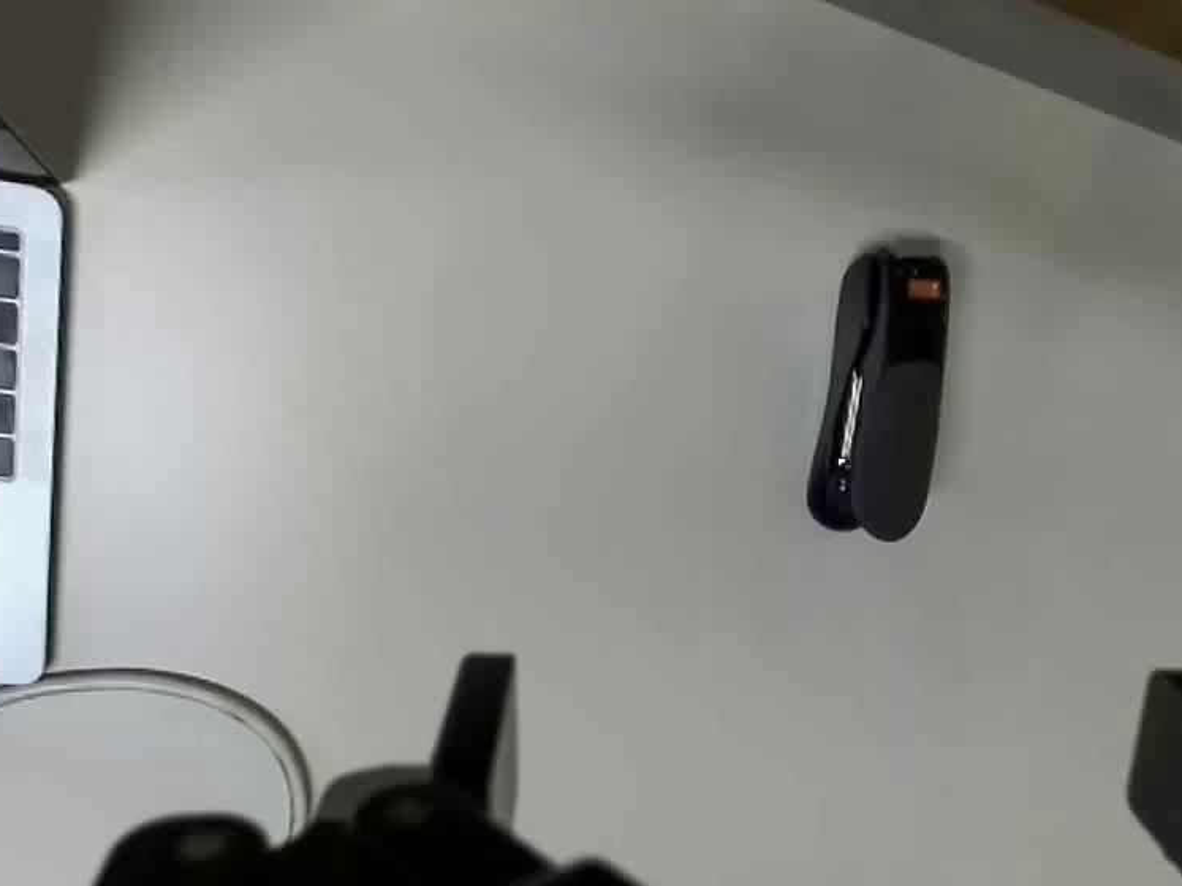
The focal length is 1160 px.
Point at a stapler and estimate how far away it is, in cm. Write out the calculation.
Position in the image: (891, 394)
Opposite edges: (862, 531), (907, 250)
Span in the image = sqrt((907 - 862)**2 + (531 - 250)**2) = 285 px
Actual span ~ 12.5 cm
Depth = focal length * actual span / span in the image = 1160 * 12.5 / 285 = 50.9 cm
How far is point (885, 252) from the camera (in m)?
0.512
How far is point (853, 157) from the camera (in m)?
0.527
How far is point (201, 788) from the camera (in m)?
0.557
